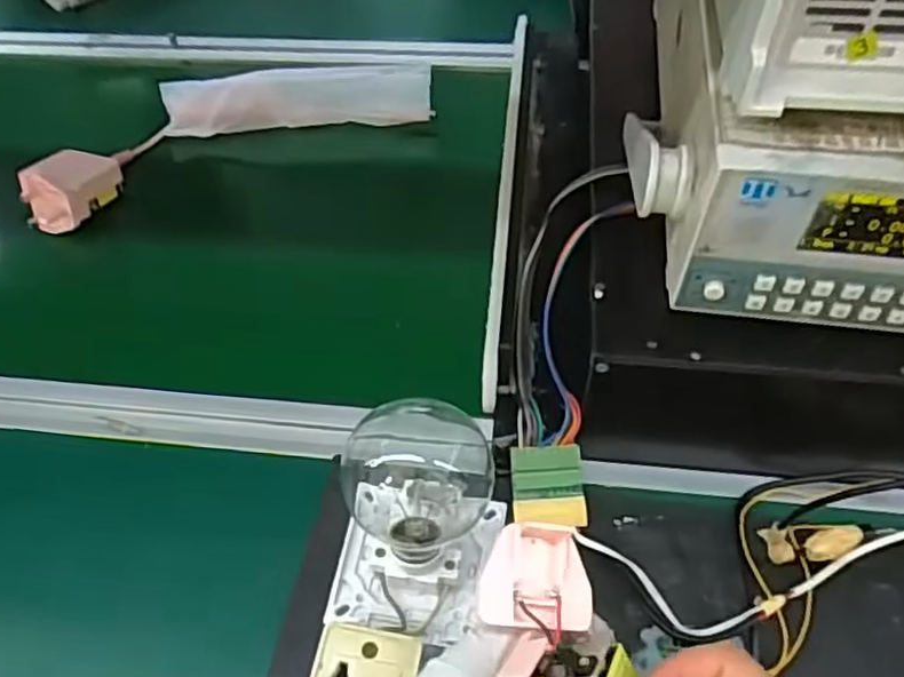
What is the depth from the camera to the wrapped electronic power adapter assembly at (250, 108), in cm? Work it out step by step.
Opposite edges: (20, 191), (430, 66)
True size across the view ≈ 37.9 cm
Apparent size = √((430 − 20)² + (191 − 66)²) = 429 px
Focal length ≈ 750 px
Depth = focal length × true size / apparent size = 750 × 37.9 / 429 = 66.3 cm
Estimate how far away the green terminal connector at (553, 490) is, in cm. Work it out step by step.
Opposite edges: (552, 445), (552, 525)
True size across the view ≈ 4.6 cm
Apparent size = 525 − 445 = 80 px
Depth = focal length × true size / apparent size = 750 × 4.6 / 80 = 43.1 cm
